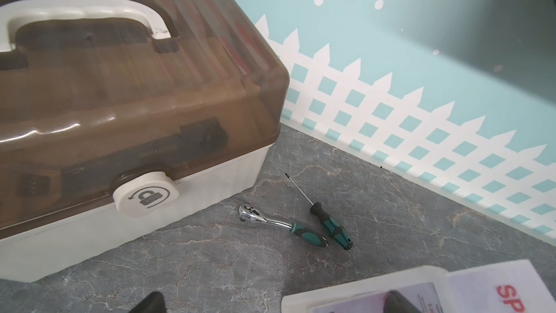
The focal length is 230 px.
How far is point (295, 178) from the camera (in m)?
0.432
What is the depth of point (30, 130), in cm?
13.7
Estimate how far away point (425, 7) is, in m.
0.325
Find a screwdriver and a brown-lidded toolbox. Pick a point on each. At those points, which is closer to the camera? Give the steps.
Screwdriver: pixel (338, 233), depth: about 37.1 cm
Brown-lidded toolbox: pixel (114, 91), depth: about 16.1 cm
Comparison: 16.1 < 37.1
Answer: brown-lidded toolbox
